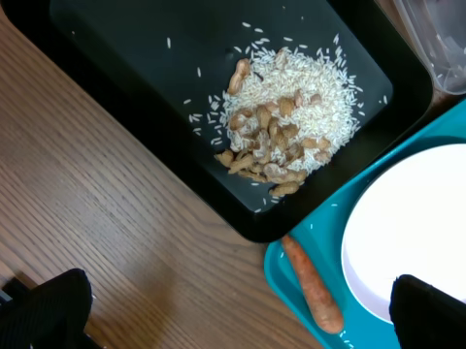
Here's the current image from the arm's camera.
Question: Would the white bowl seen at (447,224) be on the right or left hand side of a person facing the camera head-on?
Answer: left

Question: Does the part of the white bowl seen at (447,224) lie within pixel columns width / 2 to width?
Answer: yes

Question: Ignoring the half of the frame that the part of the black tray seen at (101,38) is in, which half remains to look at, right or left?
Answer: right

